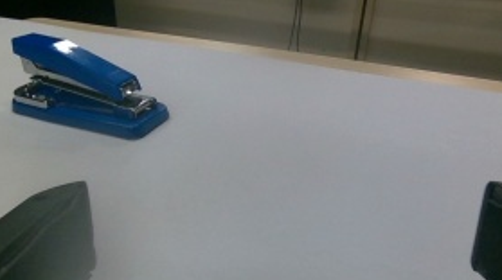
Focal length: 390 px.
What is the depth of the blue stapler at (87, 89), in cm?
30.3
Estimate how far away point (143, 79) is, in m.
0.393
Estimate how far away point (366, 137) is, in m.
0.298
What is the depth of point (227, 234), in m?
0.210
